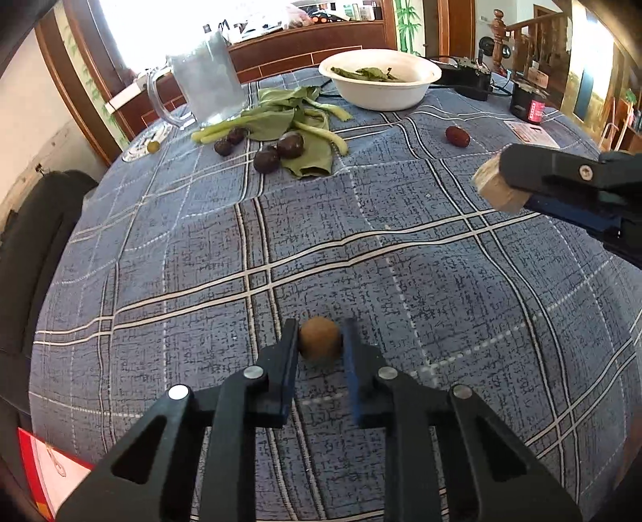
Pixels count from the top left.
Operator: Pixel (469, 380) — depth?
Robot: 3.9 inches
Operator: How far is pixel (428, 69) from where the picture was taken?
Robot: 8.4 inches
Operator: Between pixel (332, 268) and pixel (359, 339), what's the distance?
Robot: 2.2 inches
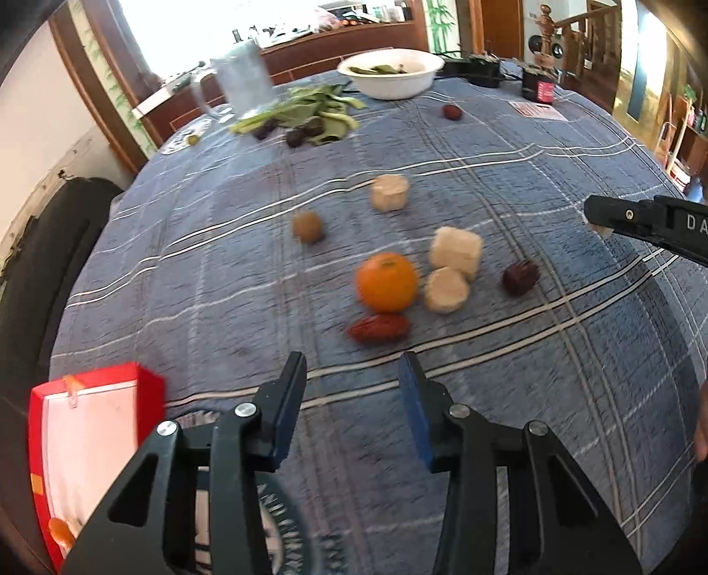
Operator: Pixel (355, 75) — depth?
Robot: 10.6 inches
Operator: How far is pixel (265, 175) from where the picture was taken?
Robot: 10.0 inches
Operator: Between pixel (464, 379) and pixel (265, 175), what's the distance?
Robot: 10.0 inches
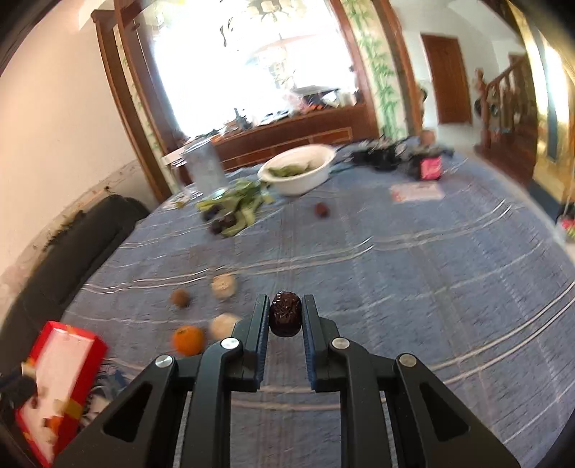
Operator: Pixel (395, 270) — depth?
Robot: 8.0 inches
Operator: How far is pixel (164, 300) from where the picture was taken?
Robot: 10.8 inches
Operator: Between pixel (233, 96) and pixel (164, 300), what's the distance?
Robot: 50.1 inches
